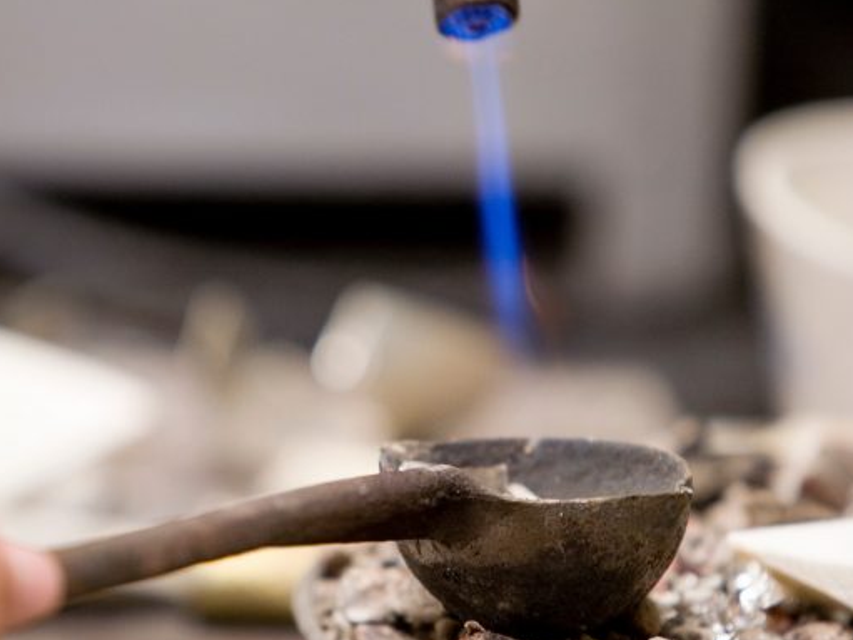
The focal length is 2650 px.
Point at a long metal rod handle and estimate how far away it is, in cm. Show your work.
Location: (272, 527)
Opposite edges: (60, 567), (474, 485)
Size in pixels = √((474 - 60)² + (567 - 485)²) = 422 px
True size ≈ 11.7 cm
Depth = focal length × true size / size in pixels = 2650 × 11.7 / 422 = 73.5 cm
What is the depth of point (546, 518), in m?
0.746
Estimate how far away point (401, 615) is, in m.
0.803
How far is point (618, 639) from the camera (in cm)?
78.1
